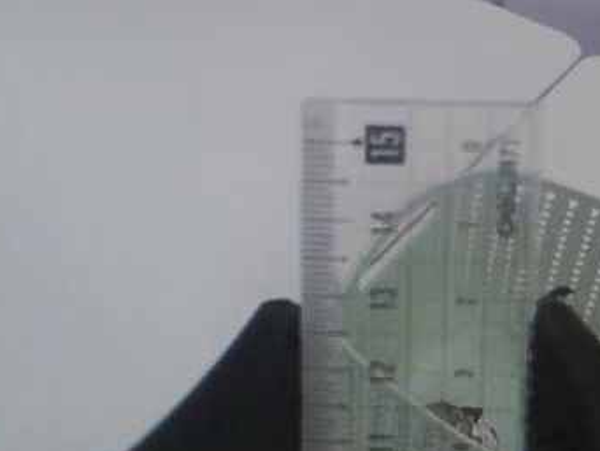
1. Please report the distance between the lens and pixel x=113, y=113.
Depth: 565 millimetres.
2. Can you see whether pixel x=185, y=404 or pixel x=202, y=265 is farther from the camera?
Farther: pixel x=202, y=265
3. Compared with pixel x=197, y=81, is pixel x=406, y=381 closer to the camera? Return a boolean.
True
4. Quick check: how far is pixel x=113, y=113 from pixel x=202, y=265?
Close to 149 millimetres.
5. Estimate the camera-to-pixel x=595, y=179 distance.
I'd estimate 546 millimetres.
